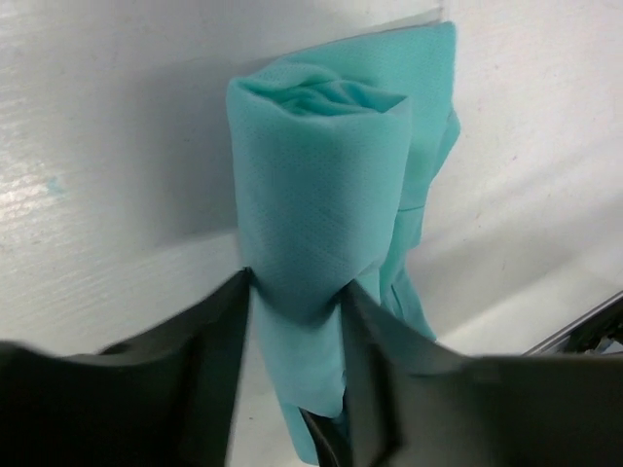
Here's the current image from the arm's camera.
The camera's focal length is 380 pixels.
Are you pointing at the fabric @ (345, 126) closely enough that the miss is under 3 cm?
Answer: no
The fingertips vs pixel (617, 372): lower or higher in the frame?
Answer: higher
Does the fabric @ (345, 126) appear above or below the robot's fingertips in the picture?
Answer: above
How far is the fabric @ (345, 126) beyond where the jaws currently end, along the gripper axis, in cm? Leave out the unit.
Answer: 1.0
